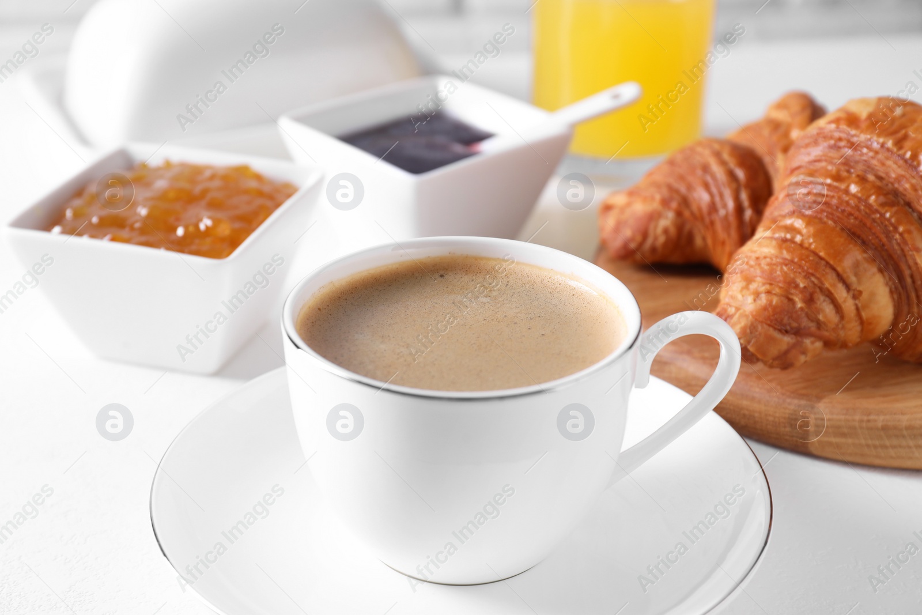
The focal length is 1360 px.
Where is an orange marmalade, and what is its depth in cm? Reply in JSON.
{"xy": [175, 207], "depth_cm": 42.8}
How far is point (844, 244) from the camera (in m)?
0.397
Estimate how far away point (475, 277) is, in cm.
36.2
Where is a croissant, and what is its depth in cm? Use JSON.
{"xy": [705, 192], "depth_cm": 45.8}
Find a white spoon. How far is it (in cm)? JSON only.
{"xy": [577, 110], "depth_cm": 48.9}
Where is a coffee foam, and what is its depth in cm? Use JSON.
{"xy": [460, 324], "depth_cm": 34.5}
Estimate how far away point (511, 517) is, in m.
0.324
